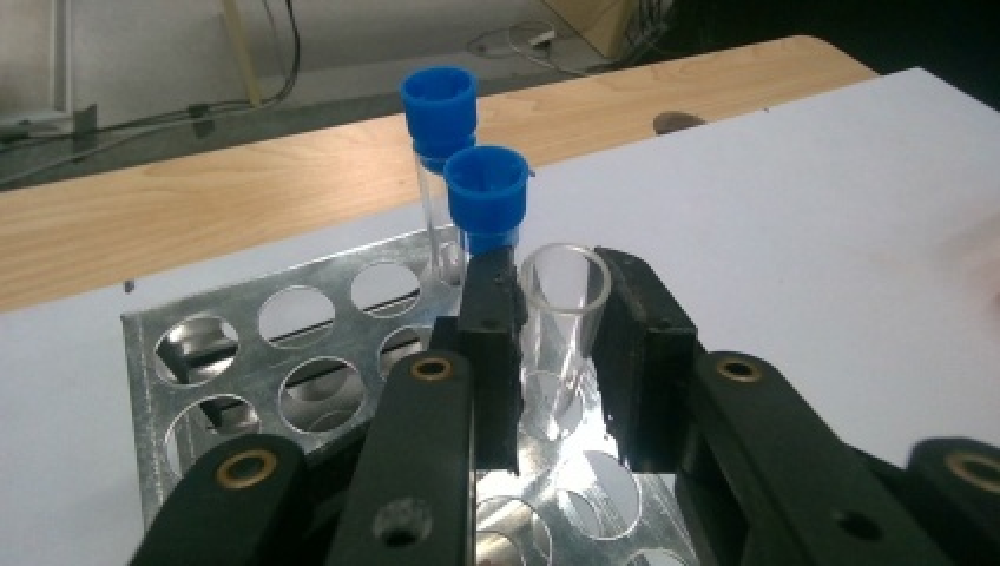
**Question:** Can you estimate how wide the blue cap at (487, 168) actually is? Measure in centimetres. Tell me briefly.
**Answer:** The width across the blue cap at (487, 168) works out to 1.2 centimetres.

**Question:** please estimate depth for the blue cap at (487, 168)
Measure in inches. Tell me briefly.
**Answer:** The depth of the blue cap at (487, 168) is 3.4 inches.

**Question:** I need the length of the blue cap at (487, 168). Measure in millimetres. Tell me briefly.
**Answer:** At full length, the blue cap at (487, 168) measures close to 18 millimetres.

